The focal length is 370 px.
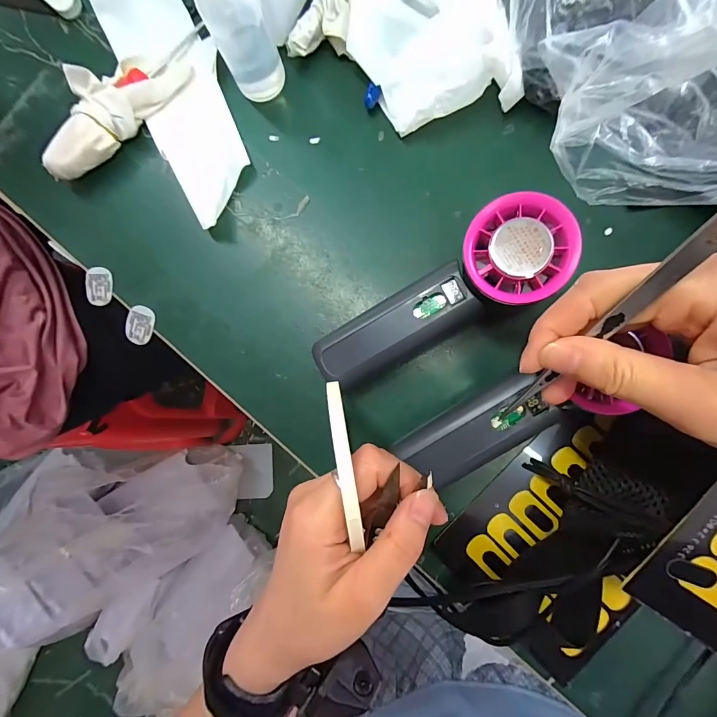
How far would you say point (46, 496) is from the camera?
74.5 centimetres

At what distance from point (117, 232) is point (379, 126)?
0.202 m

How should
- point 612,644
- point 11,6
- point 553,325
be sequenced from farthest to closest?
point 11,6 → point 612,644 → point 553,325

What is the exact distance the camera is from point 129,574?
759mm

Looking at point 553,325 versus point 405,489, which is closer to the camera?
point 553,325

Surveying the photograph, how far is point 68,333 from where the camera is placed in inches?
16.11

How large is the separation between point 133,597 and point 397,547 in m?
0.894

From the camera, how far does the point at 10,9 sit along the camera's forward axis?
0.304 m

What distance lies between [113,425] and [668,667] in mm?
818

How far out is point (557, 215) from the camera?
0.189 meters

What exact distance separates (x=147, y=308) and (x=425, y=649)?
1.186 ft

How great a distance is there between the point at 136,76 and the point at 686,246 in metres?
0.336

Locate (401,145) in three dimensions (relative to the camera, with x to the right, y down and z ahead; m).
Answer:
(0.031, -0.148, 0.261)

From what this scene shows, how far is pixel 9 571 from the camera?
0.694 meters

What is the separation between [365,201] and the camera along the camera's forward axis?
26.1 cm

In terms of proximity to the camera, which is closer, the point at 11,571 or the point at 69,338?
the point at 69,338

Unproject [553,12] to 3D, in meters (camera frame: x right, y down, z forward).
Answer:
(0.104, -0.183, 0.197)

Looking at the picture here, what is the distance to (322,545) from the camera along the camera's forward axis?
15.4cm

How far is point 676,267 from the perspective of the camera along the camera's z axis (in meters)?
0.114

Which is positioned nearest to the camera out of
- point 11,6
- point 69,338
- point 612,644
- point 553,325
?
point 553,325

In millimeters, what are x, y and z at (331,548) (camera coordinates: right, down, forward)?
(-11, 83, 157)

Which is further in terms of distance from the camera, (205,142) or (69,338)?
(69,338)

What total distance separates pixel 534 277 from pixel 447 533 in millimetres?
165
